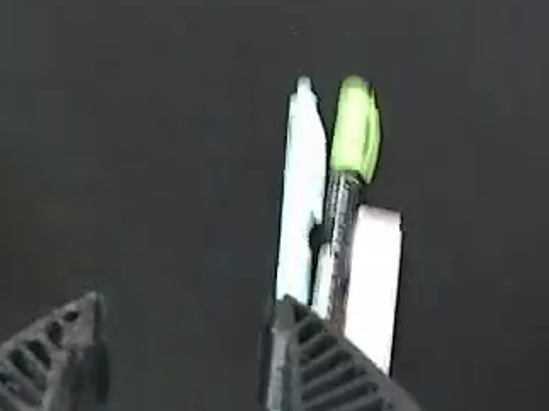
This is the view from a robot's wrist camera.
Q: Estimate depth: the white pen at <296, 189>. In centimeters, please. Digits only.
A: 29.3
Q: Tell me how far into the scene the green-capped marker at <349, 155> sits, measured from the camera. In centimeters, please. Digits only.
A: 29.6
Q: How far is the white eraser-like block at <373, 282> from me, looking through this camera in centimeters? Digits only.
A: 27.9
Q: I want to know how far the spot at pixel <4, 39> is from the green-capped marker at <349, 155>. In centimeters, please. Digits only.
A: 14.7
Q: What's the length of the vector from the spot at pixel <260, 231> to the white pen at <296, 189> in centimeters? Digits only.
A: 2.1
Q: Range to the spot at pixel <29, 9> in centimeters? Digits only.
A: 31.0
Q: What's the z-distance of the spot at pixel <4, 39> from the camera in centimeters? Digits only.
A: 30.3
